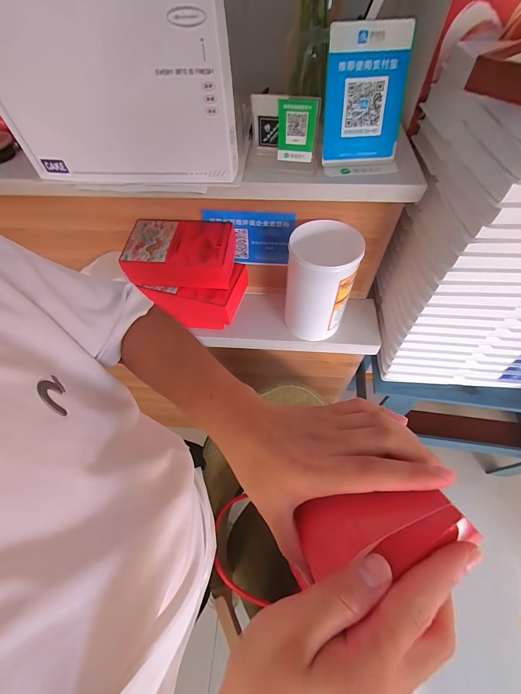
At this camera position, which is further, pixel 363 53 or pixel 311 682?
pixel 363 53

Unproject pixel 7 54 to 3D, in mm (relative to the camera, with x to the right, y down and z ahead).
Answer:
(-296, -342, 336)

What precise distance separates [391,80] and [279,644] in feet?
2.008

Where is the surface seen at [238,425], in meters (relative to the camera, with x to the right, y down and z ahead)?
(-0.016, 0.059, 0.218)

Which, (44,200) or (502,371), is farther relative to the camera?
(502,371)

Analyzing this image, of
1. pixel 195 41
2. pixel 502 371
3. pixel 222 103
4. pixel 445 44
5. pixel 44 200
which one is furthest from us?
pixel 502 371

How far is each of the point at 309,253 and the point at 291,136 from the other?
192 millimetres

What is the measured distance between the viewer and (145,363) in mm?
292

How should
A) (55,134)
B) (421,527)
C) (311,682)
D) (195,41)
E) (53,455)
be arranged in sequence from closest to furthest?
(311,682) → (421,527) → (53,455) → (195,41) → (55,134)

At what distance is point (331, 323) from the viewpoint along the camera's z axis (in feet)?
1.942

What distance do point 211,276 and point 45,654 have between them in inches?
18.48

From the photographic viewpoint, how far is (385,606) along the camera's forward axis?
0.454ft

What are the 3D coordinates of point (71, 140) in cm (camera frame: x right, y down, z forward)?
(-27.4, -29.9, 41.6)

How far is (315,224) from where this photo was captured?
53.9 cm

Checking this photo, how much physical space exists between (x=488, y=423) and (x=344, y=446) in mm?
1270

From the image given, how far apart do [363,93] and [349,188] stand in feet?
0.396

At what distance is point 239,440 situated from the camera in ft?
0.695

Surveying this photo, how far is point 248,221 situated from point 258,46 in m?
0.451

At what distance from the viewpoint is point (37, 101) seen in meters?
0.380

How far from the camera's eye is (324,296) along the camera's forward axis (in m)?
0.525

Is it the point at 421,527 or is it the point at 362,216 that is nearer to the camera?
the point at 421,527

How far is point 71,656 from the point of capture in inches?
6.87

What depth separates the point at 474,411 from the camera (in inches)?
42.30
